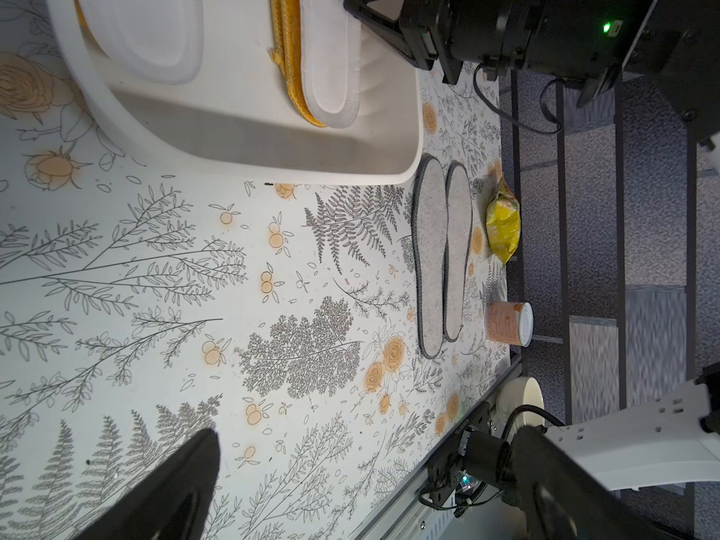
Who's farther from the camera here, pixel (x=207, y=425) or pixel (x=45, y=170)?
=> pixel (x=207, y=425)
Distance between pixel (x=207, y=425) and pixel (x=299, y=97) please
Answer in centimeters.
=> 24.2
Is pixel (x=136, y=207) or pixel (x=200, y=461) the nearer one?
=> pixel (x=200, y=461)
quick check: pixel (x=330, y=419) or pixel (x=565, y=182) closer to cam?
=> pixel (x=330, y=419)
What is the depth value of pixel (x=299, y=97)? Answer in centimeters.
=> 24.5
